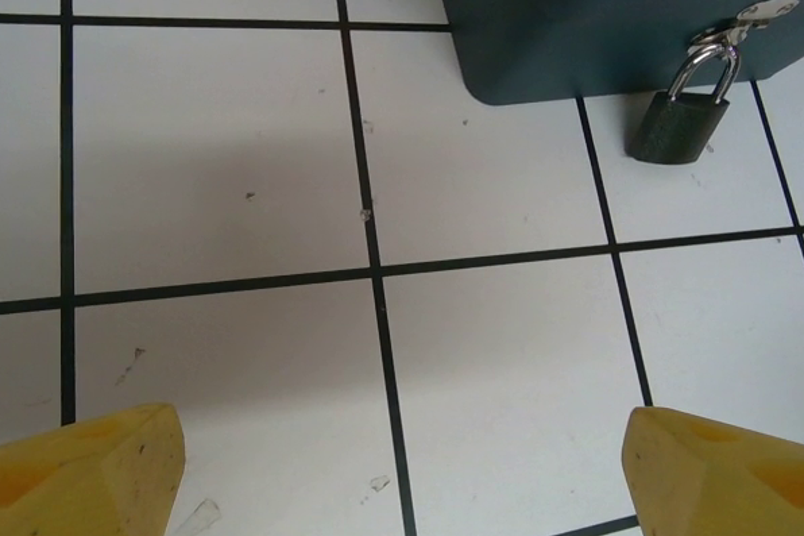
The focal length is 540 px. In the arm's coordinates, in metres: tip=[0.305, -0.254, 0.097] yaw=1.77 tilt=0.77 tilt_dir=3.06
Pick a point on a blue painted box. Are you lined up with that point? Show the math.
Blue painted box: pixel (599, 19)
Spot straight below the gripper: (329, 411)
Error right in the picture ≈ 0.071 m
Error up in the picture ≈ 0.118 m
Picture right, in the arm's axes = (cos(yaw), sin(yaw)) = (cos(1.77), sin(1.77)) = (-0.198, 0.980)
Picture up, in the arm's axes = (-sin(yaw), cos(yaw)) = (-0.980, -0.198)
Move = error right * picture right + error up * picture up = 0.071 * (-0.198, 0.980) + 0.118 * (-0.980, -0.198) = (-0.130, 0.046) m
Goal = tip + move = (0.305, -0.254) + (-0.130, 0.046) = (0.175, -0.208) m
Distance to move = sqrt((-0.130)^2 + 0.046^2) = 0.138 m
Lined up (within 0.02 m)? 0.138 >= 0.02, so no
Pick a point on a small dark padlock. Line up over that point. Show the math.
Small dark padlock: pixel (679, 127)
Spot straight below the gripper: (329, 411)
Error right in the picture ≈ 0.133 m
Error up in the picture ≈ 0.109 m
Picture right, in the arm's axes = (cos(yaw), sin(yaw)) = (cos(1.77), sin(1.77)) = (-0.198, 0.980)
Picture up, in the arm's axes = (-sin(yaw), cos(yaw)) = (-0.980, -0.198)
Move = error right * picture right + error up * picture up = 0.133 * (-0.198, 0.980) + 0.109 * (-0.980, -0.198) = (-0.133, 0.109) m
Goal = tip + move = (0.305, -0.254) + (-0.133, 0.109) = (0.172, -0.145) m
Distance to move = sqrt((-0.133)^2 + 0.109^2) = 0.172 m
Already lined up (within 0.02 m)? 0.172 >= 0.02, so no
